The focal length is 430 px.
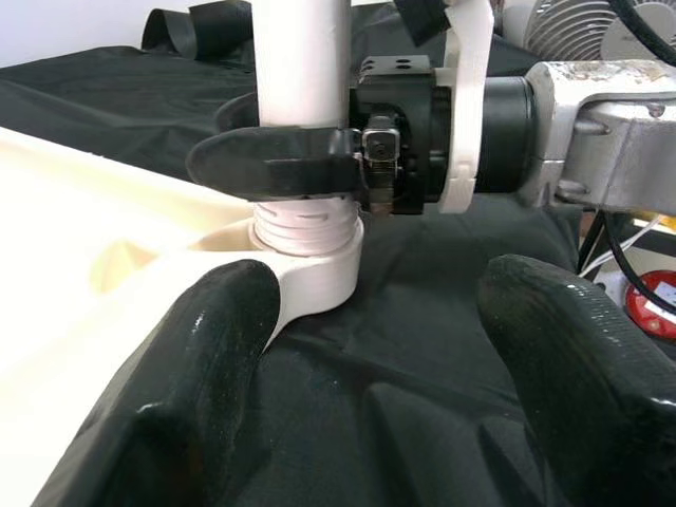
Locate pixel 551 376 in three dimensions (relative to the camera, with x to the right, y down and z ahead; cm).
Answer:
(3.4, 2.0, 7.0)

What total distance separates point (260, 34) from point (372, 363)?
140mm

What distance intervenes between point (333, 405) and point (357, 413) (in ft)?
0.035

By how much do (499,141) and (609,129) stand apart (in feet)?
0.119

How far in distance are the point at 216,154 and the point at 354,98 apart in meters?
0.055

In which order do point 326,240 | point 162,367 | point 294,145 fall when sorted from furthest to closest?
point 326,240, point 294,145, point 162,367

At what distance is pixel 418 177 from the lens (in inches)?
6.38

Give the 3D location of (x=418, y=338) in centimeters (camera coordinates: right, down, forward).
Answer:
(3.7, 4.0, 20.3)

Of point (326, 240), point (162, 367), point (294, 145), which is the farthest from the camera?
point (326, 240)

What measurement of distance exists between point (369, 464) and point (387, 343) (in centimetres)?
5.8

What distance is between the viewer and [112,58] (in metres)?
0.522

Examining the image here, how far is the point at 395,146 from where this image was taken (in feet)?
0.476

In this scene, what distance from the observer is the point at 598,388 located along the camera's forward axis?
0.060 m

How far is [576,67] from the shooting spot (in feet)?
0.508

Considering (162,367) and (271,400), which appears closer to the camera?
(162,367)

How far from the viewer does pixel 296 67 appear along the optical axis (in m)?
0.149

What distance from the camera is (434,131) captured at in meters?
0.155

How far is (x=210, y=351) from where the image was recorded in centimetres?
6.4

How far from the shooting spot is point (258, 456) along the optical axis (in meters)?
0.157

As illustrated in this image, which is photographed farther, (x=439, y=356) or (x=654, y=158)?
(x=439, y=356)

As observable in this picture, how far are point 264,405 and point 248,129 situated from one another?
0.354 feet

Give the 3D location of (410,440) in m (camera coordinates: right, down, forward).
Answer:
(0.026, 0.071, 0.162)

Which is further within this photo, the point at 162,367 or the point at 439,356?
the point at 439,356
